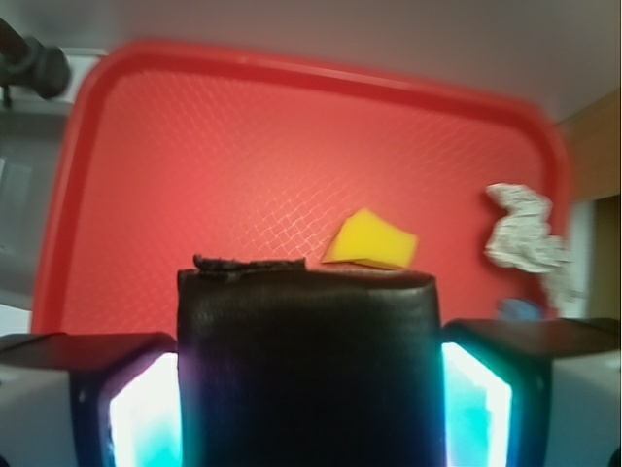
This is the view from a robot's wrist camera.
**is the spot at pixel x=132, y=291 further away than 5 inches from cam
Answer yes or no.**
Yes.

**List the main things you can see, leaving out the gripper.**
red tray, yellow wedge, crumpled white paper, blue object

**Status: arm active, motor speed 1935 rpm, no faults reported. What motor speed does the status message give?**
1935 rpm

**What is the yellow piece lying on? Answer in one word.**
Tray

**Between the yellow sponge wedge @ x=369, y=239 and the orange tray @ x=244, y=146, what's the distance? I need it in inches. Tell me briefly.**
Around 4.9 inches.

**How much distance lies between the spot at pixel x=49, y=60 and the spot at pixel x=351, y=151, point to point? I need it in inches. Tell me briefly.**
Straight line: 10.6 inches.

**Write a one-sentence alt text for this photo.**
A gripper reaches over a red tray holding a small yellow piece and some crumpled white paper.

